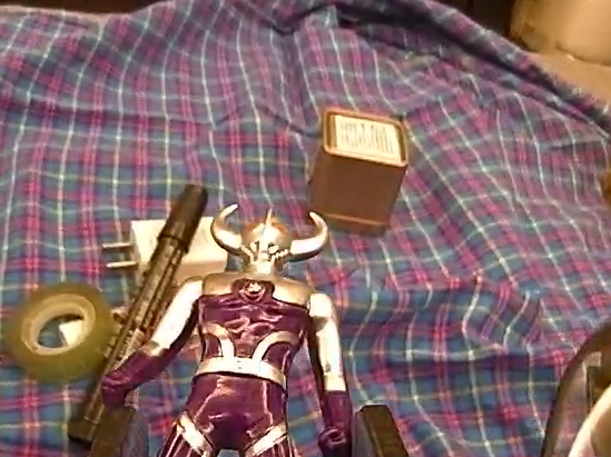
Starting from the centre of the picture, which direction leads toward the green tape roll, right or left?
[A] right
[B] left
B
If a horizontal line swept down the image from its top edge, which would it touch first, the white plug or the green tape roll?
[A] the green tape roll
[B] the white plug
B
